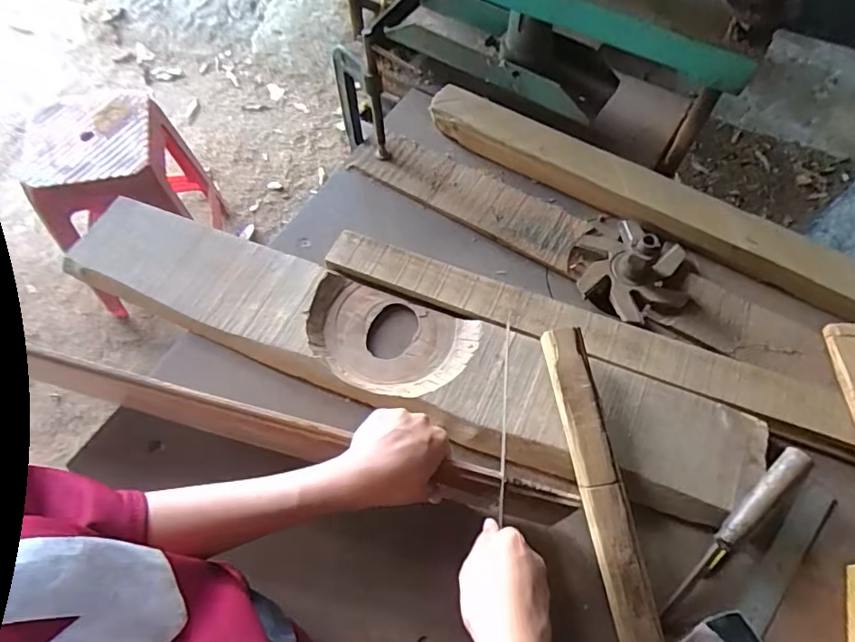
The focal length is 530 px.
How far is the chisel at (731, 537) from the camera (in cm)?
50.8
